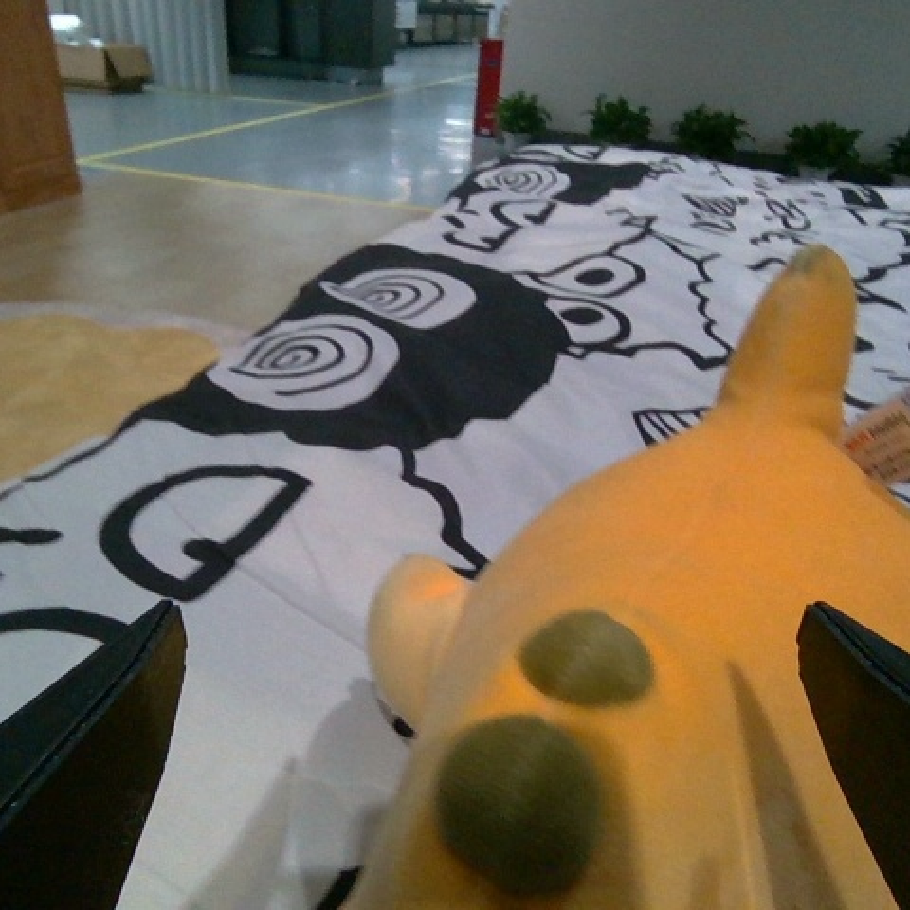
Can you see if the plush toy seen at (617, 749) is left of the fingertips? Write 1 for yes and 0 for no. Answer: 0
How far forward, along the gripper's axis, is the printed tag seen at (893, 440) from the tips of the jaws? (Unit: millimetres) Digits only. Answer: 107
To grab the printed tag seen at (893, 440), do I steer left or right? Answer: right
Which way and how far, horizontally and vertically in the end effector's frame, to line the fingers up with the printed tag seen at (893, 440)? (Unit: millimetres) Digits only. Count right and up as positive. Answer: (121, -28)
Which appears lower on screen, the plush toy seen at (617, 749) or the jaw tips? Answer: the plush toy seen at (617, 749)
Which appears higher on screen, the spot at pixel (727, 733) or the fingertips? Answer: the fingertips
